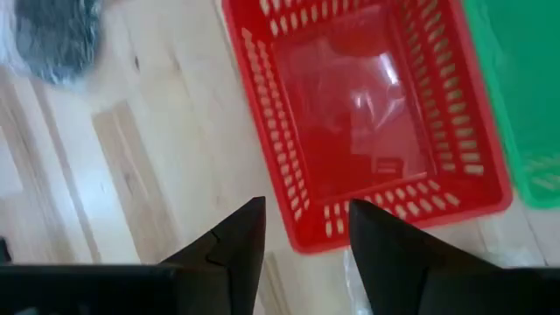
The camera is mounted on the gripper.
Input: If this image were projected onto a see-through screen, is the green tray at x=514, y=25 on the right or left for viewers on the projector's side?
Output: Right.
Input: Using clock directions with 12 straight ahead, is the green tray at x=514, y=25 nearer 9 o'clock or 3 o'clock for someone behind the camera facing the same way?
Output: 3 o'clock.
